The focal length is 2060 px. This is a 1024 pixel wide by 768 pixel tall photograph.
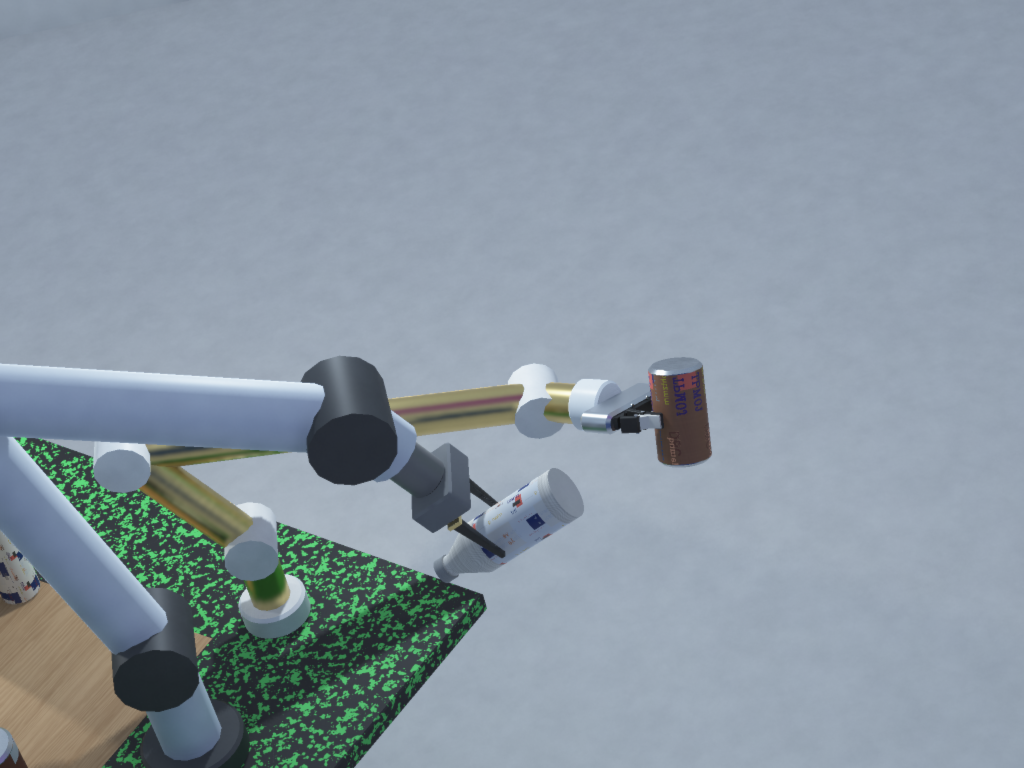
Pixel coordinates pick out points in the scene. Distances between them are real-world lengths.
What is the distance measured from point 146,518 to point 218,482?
3.821 feet

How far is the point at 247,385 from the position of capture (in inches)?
84.90

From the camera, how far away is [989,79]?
179.60 inches

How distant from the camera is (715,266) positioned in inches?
166.10

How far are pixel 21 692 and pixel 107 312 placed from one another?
200.1cm

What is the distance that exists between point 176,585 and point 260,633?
17.8cm

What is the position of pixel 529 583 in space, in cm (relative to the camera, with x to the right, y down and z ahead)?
(3.1, 34.9, 360.6)

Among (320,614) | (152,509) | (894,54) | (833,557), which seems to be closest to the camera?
(320,614)

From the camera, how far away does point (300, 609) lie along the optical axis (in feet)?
8.481

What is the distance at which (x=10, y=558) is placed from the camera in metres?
2.683

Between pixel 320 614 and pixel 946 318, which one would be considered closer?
pixel 320 614

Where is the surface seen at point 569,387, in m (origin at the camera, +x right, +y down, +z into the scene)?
(0.072, 0.004, 2.581)

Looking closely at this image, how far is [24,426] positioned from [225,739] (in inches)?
20.80

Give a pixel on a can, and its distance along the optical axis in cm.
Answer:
(680,411), 246.6 cm

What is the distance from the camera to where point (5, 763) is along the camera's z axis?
2.369m

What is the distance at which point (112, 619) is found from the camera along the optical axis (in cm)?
225.9

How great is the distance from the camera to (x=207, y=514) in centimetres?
247.6

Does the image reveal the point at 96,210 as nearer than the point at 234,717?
No
